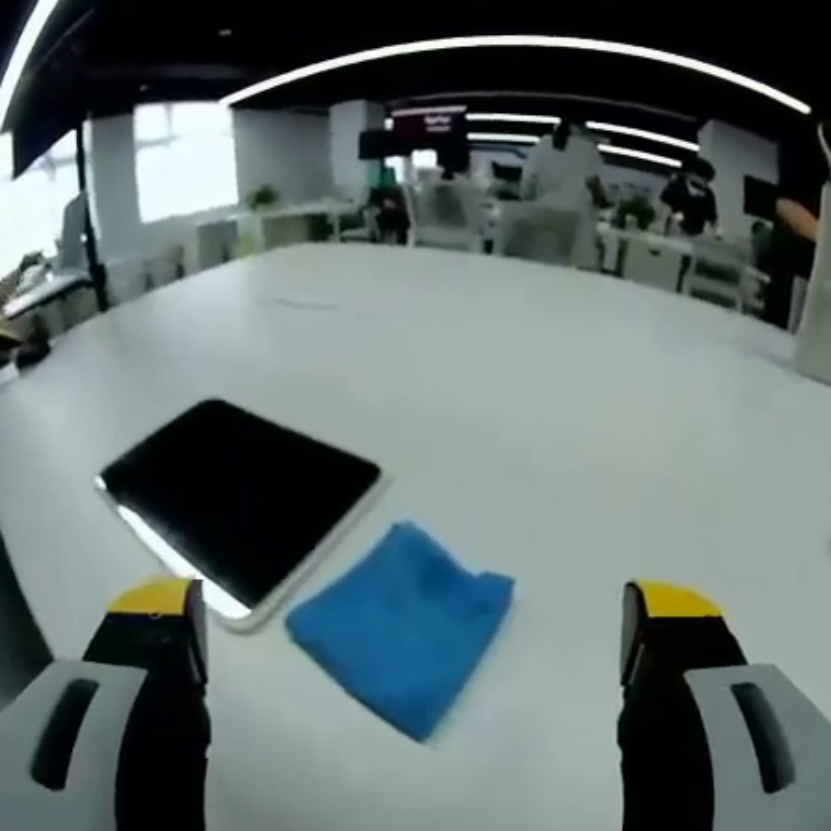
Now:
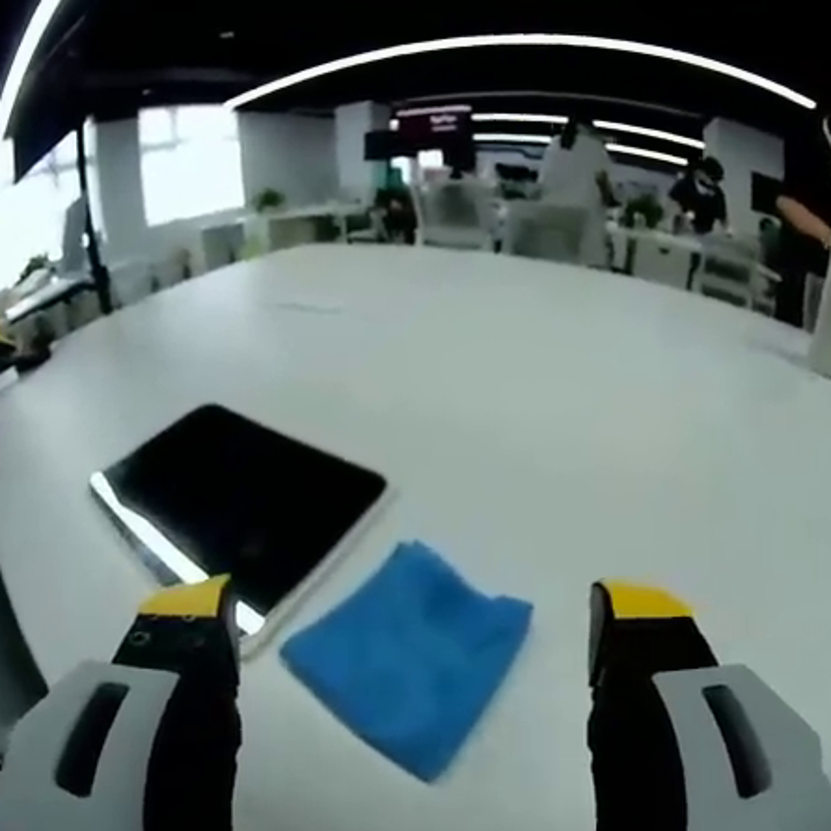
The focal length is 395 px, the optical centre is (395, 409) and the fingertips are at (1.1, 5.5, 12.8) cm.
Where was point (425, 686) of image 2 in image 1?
[417, 653]
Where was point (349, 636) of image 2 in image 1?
[348, 606]
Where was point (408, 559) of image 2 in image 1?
[403, 538]
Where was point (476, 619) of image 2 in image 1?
[464, 593]
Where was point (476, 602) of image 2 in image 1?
[463, 578]
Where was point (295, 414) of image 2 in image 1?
[295, 407]
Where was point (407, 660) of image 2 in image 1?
[400, 629]
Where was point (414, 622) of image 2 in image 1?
[408, 594]
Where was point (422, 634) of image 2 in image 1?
[415, 605]
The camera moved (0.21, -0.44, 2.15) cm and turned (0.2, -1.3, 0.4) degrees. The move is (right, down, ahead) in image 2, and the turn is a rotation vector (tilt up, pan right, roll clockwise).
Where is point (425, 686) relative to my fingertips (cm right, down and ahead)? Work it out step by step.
Same point in image 1: (417, 653)
Lens distortion: too large to triangulate
Depth ≈ 14.5 cm
Right of the camera ≈ 1.3 cm
Down from the camera ≈ 12.5 cm
From the fingertips = (right, down, depth) - fingertips = (1.3, 12.5, 14.5) - (1.1, 5.5, 12.8) = (0.2, 7.0, 1.7) cm
Between the fingers? no
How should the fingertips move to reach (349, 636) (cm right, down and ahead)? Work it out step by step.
Same point in image 1: (348, 606)
Lens distortion: too large to triangulate
Depth ≈ 17.0 cm
Right of the camera ≈ -2.3 cm
Down from the camera ≈ 11.2 cm
From the fingertips = (right, down, depth) - fingertips = (-2.3, 11.2, 17.0) - (1.1, 5.5, 12.8) = (-3.4, 5.7, 4.2) cm
Between the fingers? no
